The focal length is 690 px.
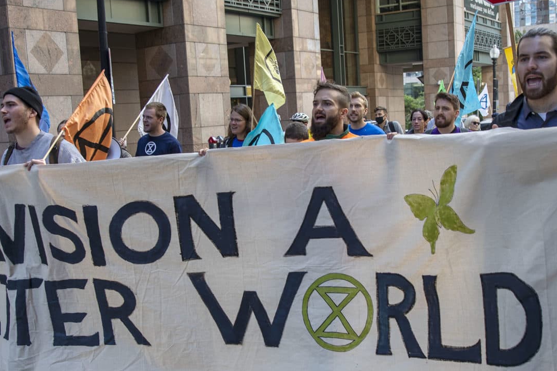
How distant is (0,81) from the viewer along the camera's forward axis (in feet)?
41.5

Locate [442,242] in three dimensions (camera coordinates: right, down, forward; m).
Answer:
(0.73, 0.25, 3.08)

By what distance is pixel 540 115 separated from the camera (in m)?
3.43

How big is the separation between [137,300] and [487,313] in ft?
6.11

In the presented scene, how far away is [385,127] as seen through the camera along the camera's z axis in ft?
50.5

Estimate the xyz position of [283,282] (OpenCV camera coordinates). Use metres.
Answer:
(0.02, 0.49, 3.46)

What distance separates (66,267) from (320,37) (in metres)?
26.4

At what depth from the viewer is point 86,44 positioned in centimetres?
1782

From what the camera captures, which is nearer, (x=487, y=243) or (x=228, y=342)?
(x=487, y=243)

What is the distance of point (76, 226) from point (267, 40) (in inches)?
154

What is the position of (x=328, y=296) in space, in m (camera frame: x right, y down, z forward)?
(0.24, 0.54, 3.34)

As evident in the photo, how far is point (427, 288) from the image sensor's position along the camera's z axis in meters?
3.12

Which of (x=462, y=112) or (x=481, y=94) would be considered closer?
(x=462, y=112)

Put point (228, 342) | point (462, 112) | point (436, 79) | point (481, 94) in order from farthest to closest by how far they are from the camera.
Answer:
1. point (436, 79)
2. point (481, 94)
3. point (462, 112)
4. point (228, 342)

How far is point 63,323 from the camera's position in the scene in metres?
3.96

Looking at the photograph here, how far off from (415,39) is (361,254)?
28390mm

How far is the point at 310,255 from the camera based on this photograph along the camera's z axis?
133 inches

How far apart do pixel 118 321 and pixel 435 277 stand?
1.78m

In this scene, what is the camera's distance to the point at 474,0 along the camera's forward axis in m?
31.5

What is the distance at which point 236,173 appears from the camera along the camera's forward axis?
11.7 ft

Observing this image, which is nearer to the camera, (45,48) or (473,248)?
(473,248)

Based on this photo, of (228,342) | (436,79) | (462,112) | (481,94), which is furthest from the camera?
(436,79)

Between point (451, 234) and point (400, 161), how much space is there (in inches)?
16.0
